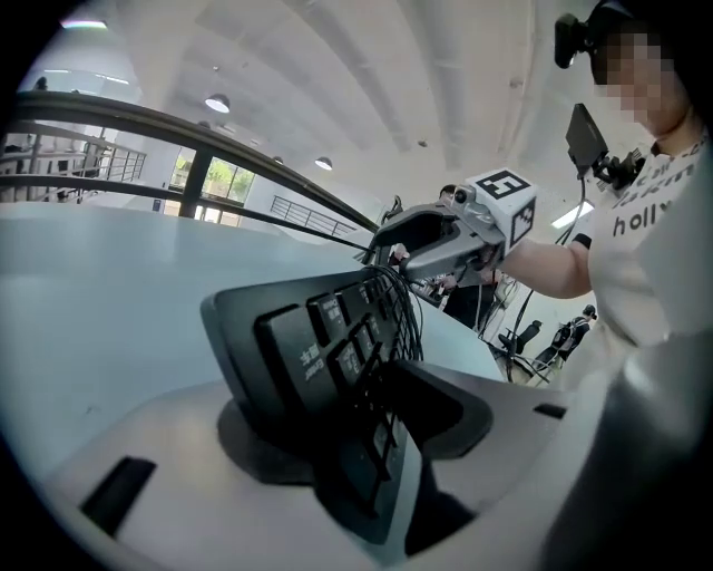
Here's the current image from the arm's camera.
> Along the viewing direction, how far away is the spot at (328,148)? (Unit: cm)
about 458.6 centimetres
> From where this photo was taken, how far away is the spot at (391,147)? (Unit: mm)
about 4000 millimetres
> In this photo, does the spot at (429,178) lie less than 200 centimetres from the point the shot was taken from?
no
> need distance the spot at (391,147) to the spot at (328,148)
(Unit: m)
about 2.074 metres
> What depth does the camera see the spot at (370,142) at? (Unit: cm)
about 401.5 centimetres
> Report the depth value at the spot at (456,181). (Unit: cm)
about 390.5 centimetres
